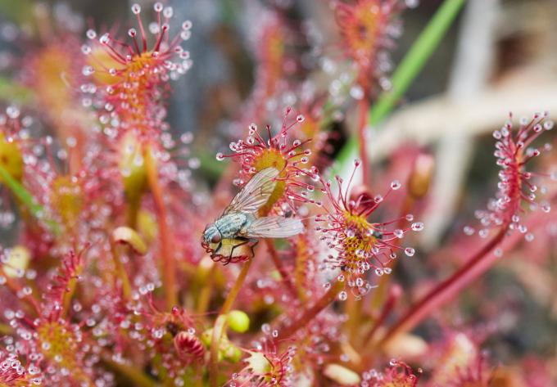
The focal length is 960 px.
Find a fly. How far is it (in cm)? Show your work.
Position in the image: (247, 222)
Edge pixels: (211, 258), (278, 175)
Size in the image = sqrt((278 - 211)**2 + (258 - 175)**2) = 107 px
True size ~ 1.0 cm
Distance from the camera = focal length * true size / size in the image = 960 * 1.0 / 107 = 9.0 cm
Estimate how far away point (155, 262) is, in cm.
11.6
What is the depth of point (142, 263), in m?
0.112
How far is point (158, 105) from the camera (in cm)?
10.2
